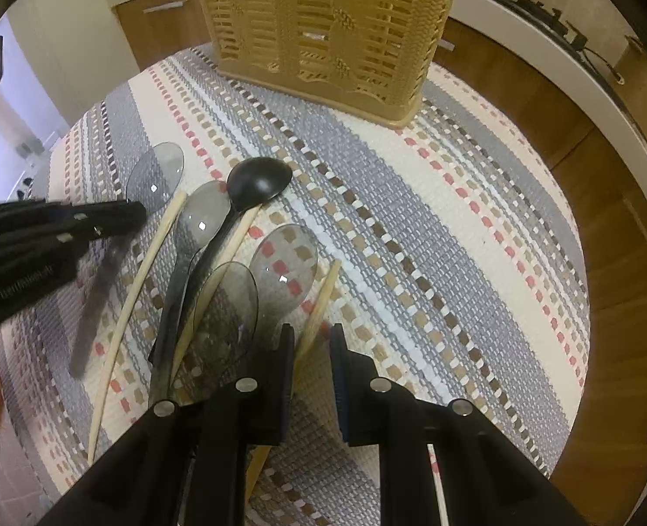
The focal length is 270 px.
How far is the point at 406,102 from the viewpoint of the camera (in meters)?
0.15

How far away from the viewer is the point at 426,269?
0.14 metres

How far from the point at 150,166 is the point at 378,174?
0.532 feet

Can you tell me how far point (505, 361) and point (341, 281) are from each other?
113 millimetres

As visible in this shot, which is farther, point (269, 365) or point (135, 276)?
point (135, 276)

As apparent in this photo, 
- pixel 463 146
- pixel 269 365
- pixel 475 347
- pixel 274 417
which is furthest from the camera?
pixel 463 146

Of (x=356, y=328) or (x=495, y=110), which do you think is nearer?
(x=356, y=328)

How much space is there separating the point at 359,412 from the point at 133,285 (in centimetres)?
14.1

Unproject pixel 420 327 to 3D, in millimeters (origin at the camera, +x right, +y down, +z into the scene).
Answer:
(51, 33, 132)

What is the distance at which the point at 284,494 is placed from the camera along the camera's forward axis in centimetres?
10.1

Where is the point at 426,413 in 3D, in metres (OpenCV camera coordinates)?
(0.032, 0.045, 0.068)

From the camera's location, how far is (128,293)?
0.13 metres

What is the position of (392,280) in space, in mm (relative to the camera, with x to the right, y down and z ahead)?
(36, 9, 139)

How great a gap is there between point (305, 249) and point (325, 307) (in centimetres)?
3.2

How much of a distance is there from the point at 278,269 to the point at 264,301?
1.8 cm

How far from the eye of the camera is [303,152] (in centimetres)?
16.4

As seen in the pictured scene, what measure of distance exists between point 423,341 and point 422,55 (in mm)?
163

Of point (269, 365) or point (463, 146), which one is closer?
point (269, 365)

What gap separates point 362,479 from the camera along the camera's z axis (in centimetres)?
10.5

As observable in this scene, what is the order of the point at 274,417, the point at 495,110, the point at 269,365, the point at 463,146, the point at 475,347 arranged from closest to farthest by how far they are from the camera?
the point at 274,417 → the point at 269,365 → the point at 475,347 → the point at 463,146 → the point at 495,110

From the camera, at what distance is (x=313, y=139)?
16.8 cm

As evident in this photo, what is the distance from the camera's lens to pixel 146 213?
14.6 cm

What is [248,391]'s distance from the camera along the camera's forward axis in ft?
0.24
